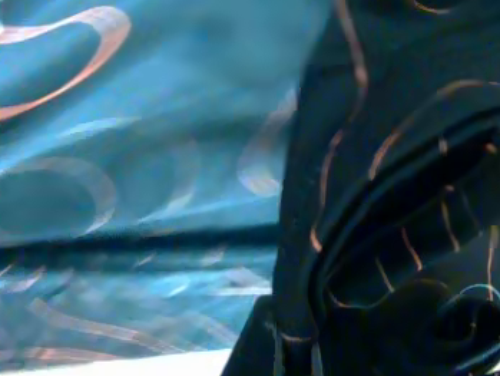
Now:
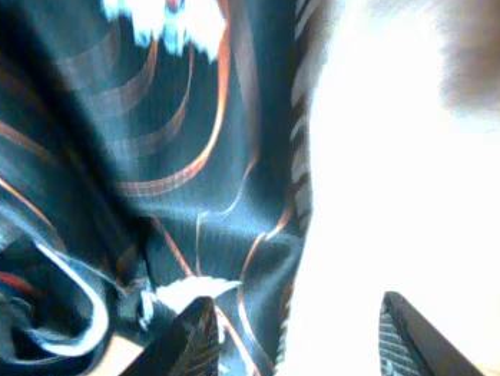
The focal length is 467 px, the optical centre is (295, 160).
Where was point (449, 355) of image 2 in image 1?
on the gripper
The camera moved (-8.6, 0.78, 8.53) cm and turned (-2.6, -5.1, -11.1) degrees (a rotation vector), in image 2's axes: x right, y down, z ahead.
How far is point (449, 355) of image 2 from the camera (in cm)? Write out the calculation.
Same point in image 1: it moves with the camera, so can't triangulate
Depth ≈ 6.7 cm
